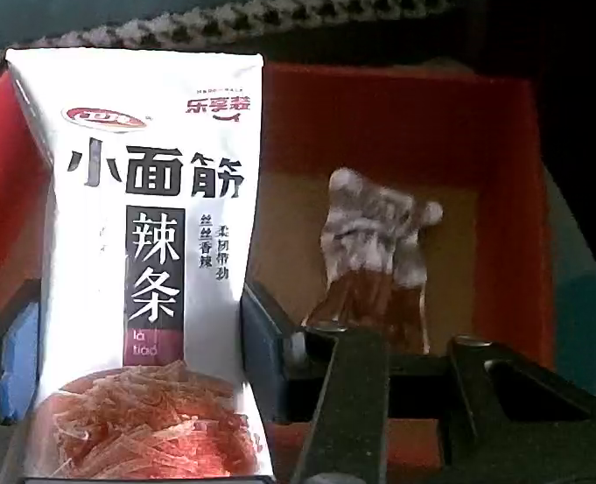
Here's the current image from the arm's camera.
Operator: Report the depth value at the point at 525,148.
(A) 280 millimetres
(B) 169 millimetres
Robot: (A) 280 millimetres
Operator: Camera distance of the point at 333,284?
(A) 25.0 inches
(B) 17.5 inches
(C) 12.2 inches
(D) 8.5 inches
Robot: (C) 12.2 inches
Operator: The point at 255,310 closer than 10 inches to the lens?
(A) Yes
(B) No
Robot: (A) Yes
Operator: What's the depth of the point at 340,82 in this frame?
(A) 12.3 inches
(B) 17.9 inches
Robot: (A) 12.3 inches
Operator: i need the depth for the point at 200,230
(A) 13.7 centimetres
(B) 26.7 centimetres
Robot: (A) 13.7 centimetres
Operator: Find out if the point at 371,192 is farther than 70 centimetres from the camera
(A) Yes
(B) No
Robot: (B) No
